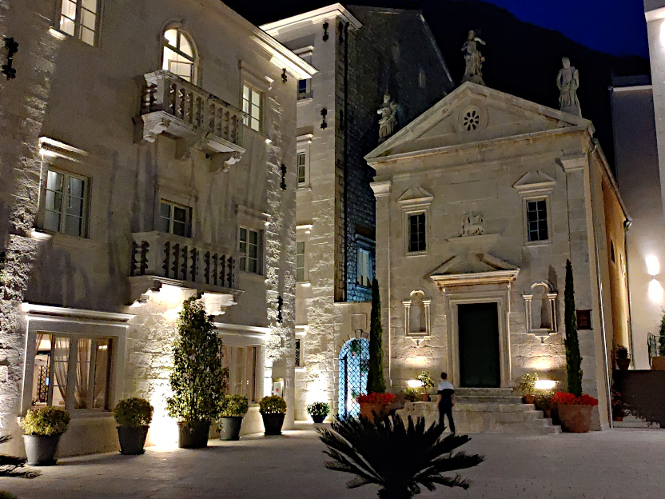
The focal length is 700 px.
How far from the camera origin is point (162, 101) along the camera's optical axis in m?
15.6

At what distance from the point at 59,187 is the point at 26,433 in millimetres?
4694

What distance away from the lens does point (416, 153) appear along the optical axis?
23.0 m

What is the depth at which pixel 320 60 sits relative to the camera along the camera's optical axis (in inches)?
994

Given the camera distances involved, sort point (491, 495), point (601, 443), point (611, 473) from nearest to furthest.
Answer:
1. point (491, 495)
2. point (611, 473)
3. point (601, 443)

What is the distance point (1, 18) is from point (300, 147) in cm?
1319

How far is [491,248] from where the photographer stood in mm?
21503

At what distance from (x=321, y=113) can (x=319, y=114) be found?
0.11 metres

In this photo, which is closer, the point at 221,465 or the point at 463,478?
the point at 463,478

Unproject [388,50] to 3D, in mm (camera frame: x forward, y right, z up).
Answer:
(28592, 2274, 8113)

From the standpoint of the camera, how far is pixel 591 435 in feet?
57.2

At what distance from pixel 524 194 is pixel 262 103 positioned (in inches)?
330

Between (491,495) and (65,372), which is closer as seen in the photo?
(491,495)

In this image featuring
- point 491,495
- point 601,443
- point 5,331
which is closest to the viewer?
point 491,495

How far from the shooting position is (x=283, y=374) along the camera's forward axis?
64.4 ft

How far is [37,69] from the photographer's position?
13.6 m

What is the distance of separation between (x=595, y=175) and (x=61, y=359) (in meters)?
16.6

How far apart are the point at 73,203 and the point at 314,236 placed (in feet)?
36.4

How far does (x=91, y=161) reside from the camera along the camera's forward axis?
47.5ft

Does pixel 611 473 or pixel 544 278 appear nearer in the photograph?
pixel 611 473

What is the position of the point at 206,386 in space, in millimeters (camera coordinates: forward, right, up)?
(15588, -2760, -3011)

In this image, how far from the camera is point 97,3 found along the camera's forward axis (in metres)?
15.2

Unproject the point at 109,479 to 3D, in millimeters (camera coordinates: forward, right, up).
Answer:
(10299, -3206, -3315)
